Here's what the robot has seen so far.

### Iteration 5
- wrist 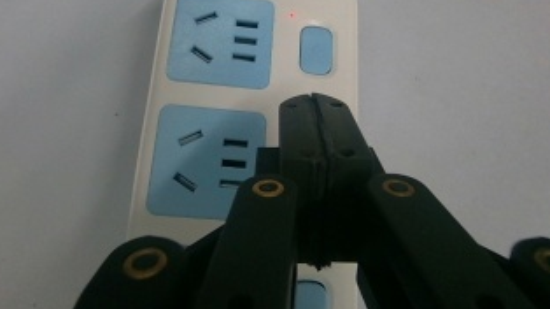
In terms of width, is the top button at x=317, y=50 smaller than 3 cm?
yes


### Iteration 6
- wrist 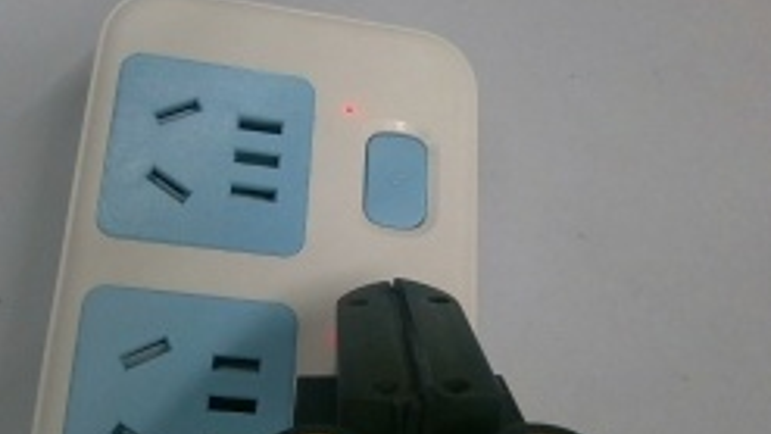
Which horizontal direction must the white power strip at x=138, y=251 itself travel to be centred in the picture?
right

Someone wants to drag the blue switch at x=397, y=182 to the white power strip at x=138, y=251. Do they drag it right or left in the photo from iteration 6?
left

